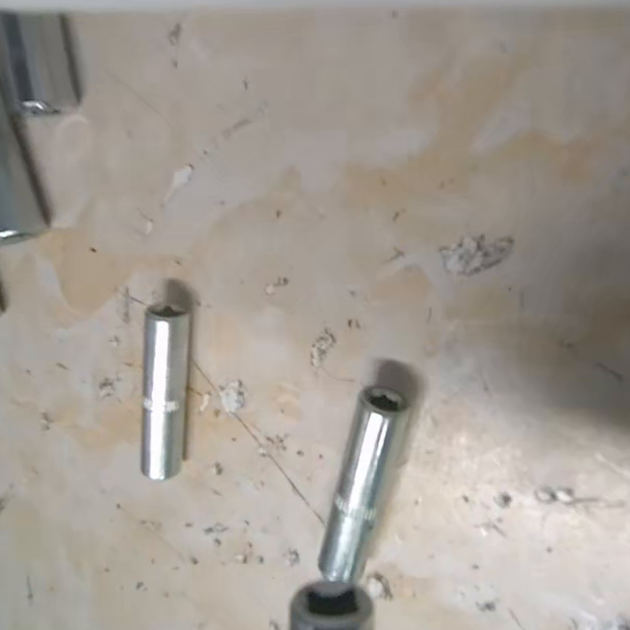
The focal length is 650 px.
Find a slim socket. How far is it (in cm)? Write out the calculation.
Pixel: (165, 319)
Opposite edges: (163, 479), (168, 303)
Size in the image = √((168 - 163)² + (479 - 303)²) = 176 px
Real size ≈ 5.0 cm
Distance = focal length × real size / size in the image = 650 × 5.0 / 176 = 18.5 cm
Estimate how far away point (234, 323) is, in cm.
16.8
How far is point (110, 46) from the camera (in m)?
0.167
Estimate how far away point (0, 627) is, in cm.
27.0
